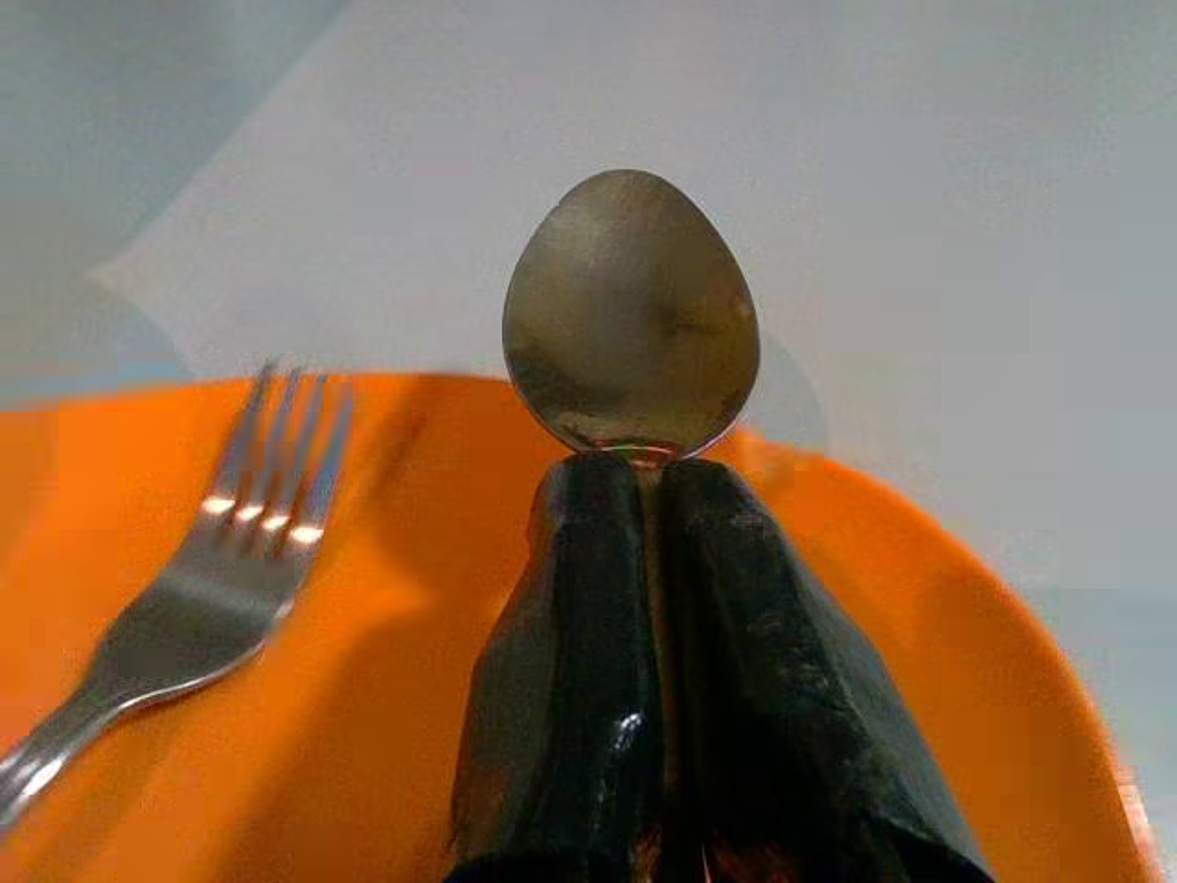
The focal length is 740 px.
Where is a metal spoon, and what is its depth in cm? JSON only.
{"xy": [633, 313], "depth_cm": 12.1}
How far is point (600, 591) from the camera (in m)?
0.07
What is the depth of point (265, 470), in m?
0.14
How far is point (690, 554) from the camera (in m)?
0.08
